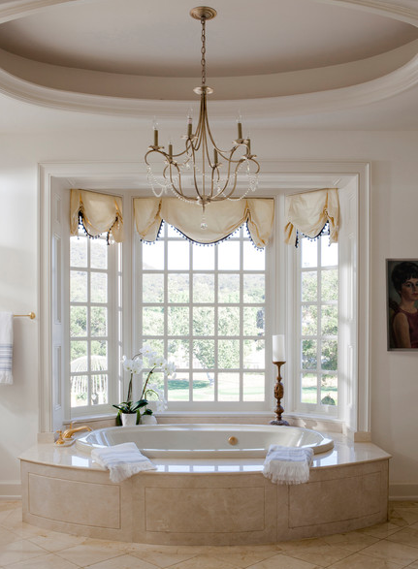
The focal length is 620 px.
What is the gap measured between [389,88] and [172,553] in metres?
2.99

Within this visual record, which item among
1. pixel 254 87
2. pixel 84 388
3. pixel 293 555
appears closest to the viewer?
pixel 293 555

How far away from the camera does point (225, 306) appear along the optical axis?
5226 millimetres

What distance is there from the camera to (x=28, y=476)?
386 cm

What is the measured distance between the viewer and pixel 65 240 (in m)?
4.83

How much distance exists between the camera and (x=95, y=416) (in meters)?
4.90

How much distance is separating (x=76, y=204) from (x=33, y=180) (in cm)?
48

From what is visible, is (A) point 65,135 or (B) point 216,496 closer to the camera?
(B) point 216,496

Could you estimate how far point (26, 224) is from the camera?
4.45m

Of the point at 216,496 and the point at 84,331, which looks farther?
the point at 84,331

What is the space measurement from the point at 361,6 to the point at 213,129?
1867 mm

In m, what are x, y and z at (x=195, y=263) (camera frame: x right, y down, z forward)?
(-0.12, -0.18, 5.25)

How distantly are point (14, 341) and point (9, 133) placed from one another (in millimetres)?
1508

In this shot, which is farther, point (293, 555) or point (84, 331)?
point (84, 331)

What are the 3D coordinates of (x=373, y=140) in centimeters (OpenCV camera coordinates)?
(119, -105, 448)

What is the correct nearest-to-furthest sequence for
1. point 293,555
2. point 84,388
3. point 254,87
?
point 293,555 < point 254,87 < point 84,388

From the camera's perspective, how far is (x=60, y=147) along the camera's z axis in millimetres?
4473

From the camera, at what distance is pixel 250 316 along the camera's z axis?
206 inches

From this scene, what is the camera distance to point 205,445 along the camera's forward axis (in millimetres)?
4618

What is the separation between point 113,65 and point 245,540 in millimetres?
3019

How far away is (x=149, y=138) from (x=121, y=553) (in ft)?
9.05

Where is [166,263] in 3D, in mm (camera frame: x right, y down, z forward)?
(-361, -181, 5242)

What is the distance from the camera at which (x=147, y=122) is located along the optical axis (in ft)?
14.1
